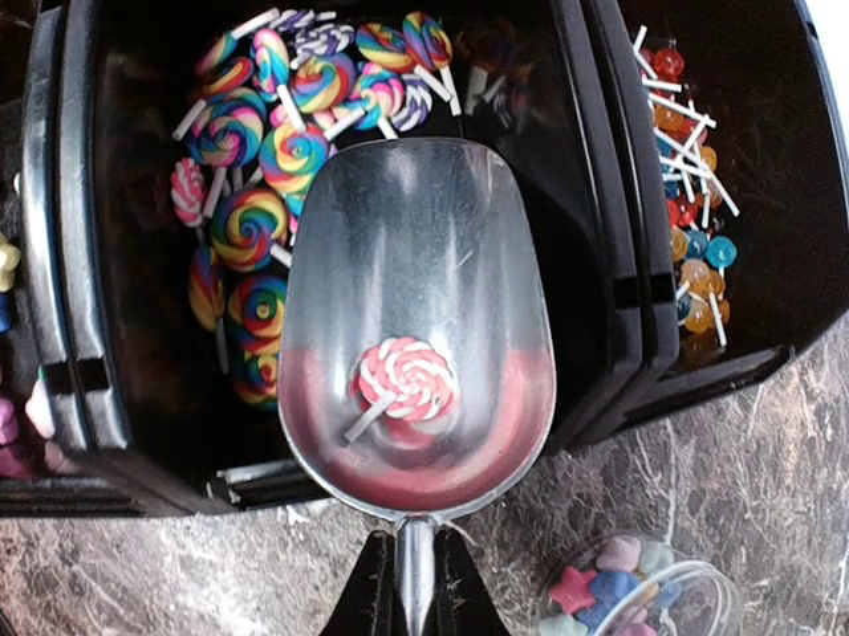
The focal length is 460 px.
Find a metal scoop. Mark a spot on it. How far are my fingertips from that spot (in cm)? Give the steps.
Where the fingertips would meet: at (413, 548), depth ≈ 9.4 cm
Metal scoop: at (411, 265), depth ≈ 10.2 cm
Ahead = object depth - fingertip depth = 10.2 - 9.4 = 0.8 cm
Right of the fingertips ≈ 0.0 cm
Down from the fingertips ≈ -6.4 cm
Straight-line distance = √(ahead² + right² + down²) = √(0.8² + 0.0² + (-6.4)²) = 6.4 cm
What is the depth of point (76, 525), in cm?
14.7
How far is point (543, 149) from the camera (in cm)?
10.5
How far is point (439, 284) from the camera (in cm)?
10.1
